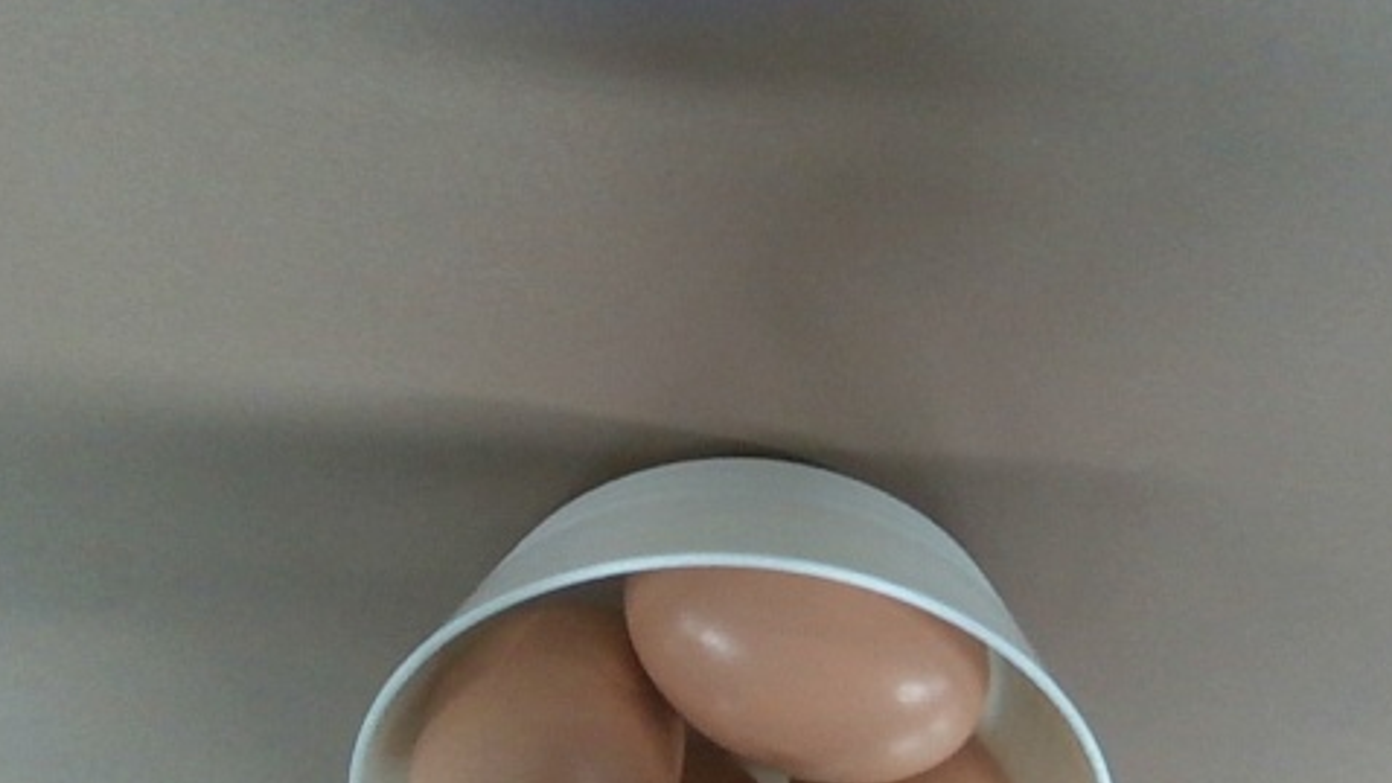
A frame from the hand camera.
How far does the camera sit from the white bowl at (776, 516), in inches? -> 6 in or so.
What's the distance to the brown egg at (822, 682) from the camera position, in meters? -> That's 0.16 m.
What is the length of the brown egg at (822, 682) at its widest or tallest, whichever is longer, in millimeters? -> 53 mm or so.
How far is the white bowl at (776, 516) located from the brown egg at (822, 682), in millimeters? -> It comes to 24 mm.
